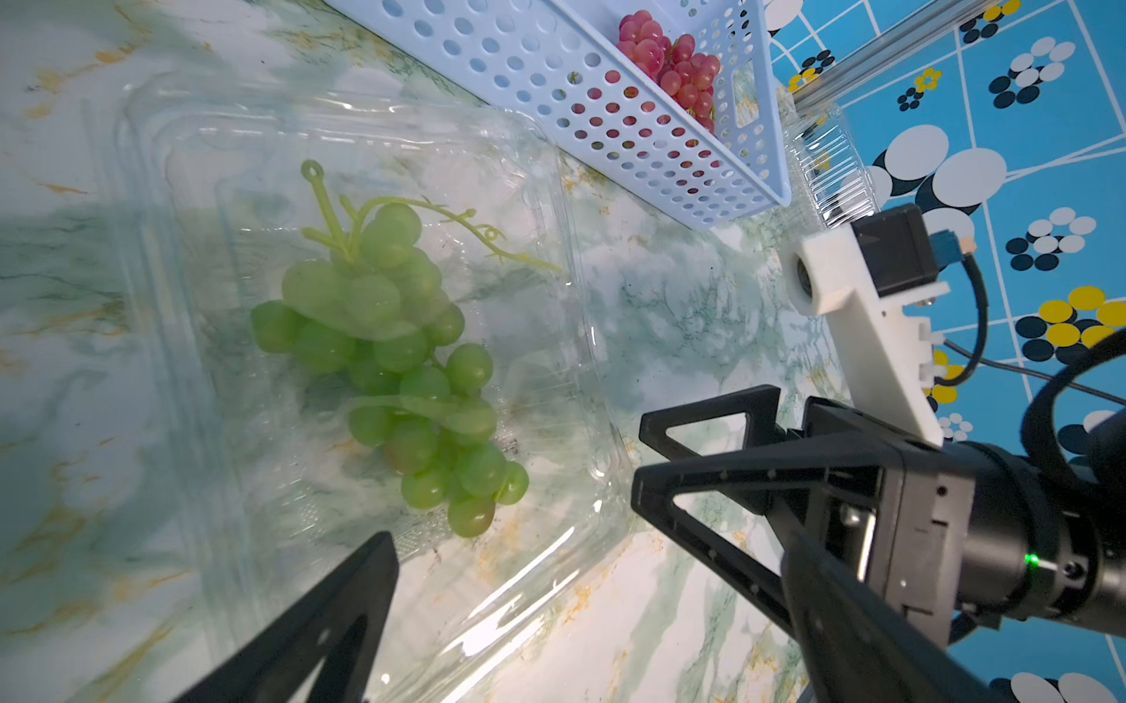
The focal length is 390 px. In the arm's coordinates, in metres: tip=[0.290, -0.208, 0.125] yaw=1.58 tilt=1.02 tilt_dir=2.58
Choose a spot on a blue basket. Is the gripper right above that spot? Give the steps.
Blue basket: at (529, 54)
Going straight down, the gripper lands at: (413, 518)
Offset right in the picture ≈ 0.011 m
Offset up in the picture ≈ 0.215 m
Picture right, in the arm's axes = (cos(yaw), sin(yaw)) = (cos(1.58), sin(1.58)) = (-0.009, 1.000)
Picture up, in the arm's axes = (-sin(yaw), cos(yaw)) = (-1.000, -0.009)
Move = offset right × picture right + offset up × picture up = 0.011 × (-0.009, 1.000) + 0.215 × (-1.000, -0.009) = (-0.215, 0.009) m
Target = tip + move = (0.290, -0.208) + (-0.215, 0.009) = (0.075, -0.199) m
Length of the move = √((-0.215)² + 0.009²) = 0.215 m
Lined up (within 0.02 m)? 0.215 ≥ 0.02, so no
